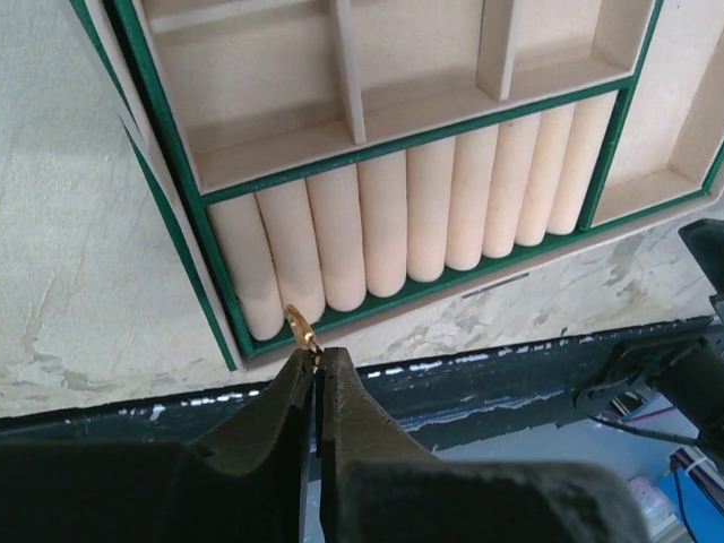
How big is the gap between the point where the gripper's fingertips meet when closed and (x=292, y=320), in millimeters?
15

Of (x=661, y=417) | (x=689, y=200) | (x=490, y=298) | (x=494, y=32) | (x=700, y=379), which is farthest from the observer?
(x=661, y=417)

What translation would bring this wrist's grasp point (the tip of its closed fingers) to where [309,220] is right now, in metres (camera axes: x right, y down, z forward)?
(-0.005, -0.042, 0.003)

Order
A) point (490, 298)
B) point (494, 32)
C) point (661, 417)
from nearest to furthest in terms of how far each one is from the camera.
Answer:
point (494, 32) < point (490, 298) < point (661, 417)

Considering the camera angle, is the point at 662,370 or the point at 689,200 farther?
the point at 662,370

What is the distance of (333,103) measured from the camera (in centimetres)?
14.2

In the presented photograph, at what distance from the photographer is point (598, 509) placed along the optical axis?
3.1cm

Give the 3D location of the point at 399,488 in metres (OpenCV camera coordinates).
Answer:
(0.002, 0.014, 0.031)

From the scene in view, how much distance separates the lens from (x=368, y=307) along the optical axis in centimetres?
18.4

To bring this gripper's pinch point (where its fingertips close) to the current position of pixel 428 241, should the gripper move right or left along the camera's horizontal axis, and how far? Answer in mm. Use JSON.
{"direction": "right", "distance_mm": 35}

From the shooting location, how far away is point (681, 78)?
7.77 inches

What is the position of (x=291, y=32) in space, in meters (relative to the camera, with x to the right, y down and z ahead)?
(-0.019, -0.063, 0.127)

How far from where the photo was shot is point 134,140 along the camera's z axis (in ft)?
0.364

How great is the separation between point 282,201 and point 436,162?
0.167ft

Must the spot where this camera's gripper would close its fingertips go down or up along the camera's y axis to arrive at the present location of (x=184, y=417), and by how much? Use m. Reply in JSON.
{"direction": "down", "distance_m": 0.056}

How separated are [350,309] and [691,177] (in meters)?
0.167

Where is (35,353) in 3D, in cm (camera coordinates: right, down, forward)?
(-14.4, 3.6, 20.8)

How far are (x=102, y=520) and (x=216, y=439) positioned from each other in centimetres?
5.0

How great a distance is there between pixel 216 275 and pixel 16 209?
84mm

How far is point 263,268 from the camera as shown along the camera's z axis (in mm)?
153

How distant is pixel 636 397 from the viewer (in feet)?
1.626

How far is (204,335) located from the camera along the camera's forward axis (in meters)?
0.239

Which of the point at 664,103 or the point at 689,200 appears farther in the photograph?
the point at 689,200

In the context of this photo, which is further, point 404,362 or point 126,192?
point 404,362

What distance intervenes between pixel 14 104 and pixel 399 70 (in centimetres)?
12.0

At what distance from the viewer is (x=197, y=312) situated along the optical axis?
22.8 cm

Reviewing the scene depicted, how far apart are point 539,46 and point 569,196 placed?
0.059 meters
